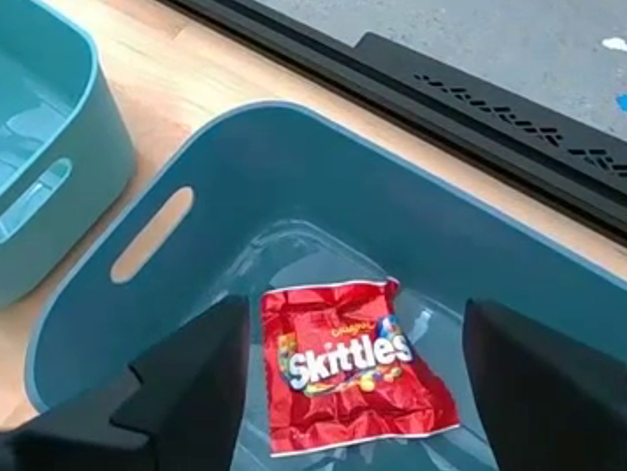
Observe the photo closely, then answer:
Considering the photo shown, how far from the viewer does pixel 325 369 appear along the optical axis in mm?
244

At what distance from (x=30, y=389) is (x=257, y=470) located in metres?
0.101

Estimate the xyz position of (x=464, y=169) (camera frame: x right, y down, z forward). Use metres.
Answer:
(0.077, -0.034, 0.289)

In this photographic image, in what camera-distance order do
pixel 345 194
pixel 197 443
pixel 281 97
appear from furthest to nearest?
pixel 281 97, pixel 345 194, pixel 197 443

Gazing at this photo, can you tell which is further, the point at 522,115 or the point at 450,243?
the point at 522,115

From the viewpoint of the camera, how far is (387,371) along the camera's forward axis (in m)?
0.236

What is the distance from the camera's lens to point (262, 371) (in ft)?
0.848

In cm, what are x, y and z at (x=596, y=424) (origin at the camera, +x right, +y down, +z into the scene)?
(3.3, 2.2, 6.7)

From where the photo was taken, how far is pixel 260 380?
0.844 ft

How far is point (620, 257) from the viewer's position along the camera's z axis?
10.29 inches

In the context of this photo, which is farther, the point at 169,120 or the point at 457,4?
the point at 457,4

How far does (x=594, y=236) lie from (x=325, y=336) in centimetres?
13.5

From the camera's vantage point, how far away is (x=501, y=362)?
0.297ft

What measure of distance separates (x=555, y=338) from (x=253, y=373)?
189 mm

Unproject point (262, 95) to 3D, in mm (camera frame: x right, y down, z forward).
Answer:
(-29, -80, 322)

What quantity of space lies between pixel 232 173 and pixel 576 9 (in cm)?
137.7

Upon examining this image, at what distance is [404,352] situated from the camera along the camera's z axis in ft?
0.779

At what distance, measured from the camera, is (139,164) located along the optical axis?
1.031 feet

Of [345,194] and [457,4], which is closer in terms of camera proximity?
[345,194]

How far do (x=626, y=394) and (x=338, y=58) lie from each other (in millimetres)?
268

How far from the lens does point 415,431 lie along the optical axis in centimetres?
23.3

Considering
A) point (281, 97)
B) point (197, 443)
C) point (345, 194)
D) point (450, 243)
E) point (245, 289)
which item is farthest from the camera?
point (281, 97)

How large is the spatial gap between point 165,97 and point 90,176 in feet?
0.282
